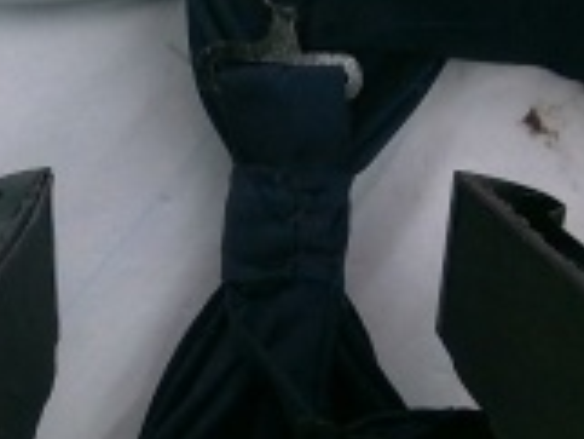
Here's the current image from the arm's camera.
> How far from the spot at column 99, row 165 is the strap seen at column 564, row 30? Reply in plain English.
The estimated distance from the spot at column 99, row 165 to the strap seen at column 564, row 30 is 73 mm.
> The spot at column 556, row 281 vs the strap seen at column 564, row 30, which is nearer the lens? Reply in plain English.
Of the spot at column 556, row 281 and the strap seen at column 564, row 30, nearest the camera position is the spot at column 556, row 281.
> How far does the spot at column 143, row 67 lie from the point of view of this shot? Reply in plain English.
As far as I can tell, the spot at column 143, row 67 is 126 mm from the camera.
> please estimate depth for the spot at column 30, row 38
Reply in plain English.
The camera sees the spot at column 30, row 38 at a depth of 125 mm.
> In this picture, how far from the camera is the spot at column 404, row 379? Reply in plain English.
The depth of the spot at column 404, row 379 is 122 mm.
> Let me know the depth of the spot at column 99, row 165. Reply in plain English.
The depth of the spot at column 99, row 165 is 122 mm.
